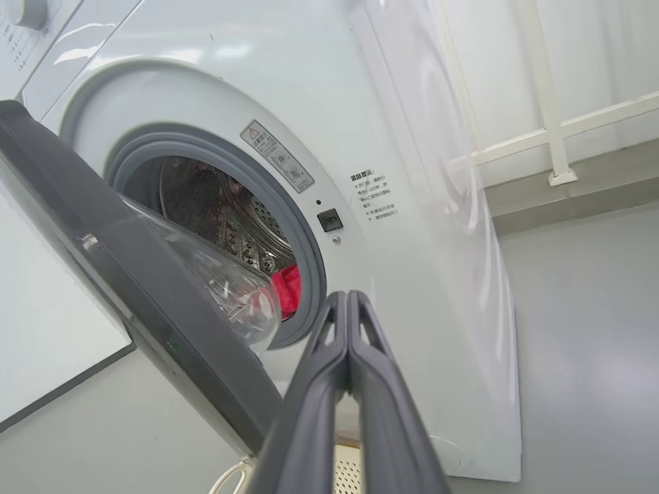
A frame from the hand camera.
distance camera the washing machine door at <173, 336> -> 193 mm
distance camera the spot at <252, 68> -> 281 mm
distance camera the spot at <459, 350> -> 359 mm
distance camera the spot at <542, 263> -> 848 mm
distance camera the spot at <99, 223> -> 189 mm
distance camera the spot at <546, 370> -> 602 mm
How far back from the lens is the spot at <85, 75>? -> 344 mm
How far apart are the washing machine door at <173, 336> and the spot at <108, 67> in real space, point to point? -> 297 mm
